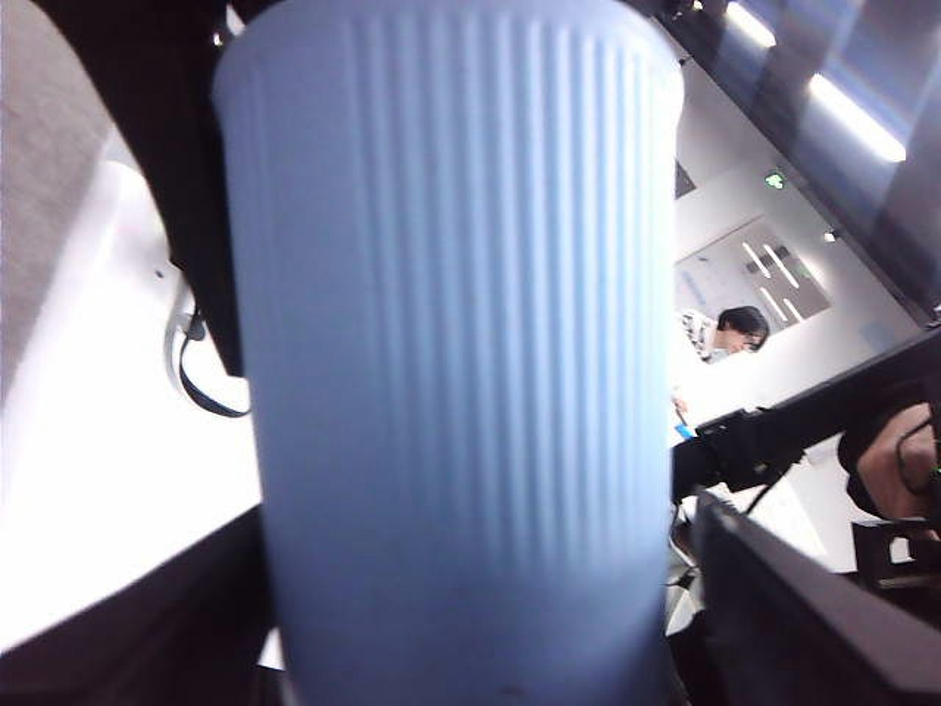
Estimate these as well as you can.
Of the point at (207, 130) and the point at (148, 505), the point at (207, 130) is higher.
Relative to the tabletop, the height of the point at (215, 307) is 194 mm.
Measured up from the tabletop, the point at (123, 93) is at 208 mm.
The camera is 255 mm above the tabletop.
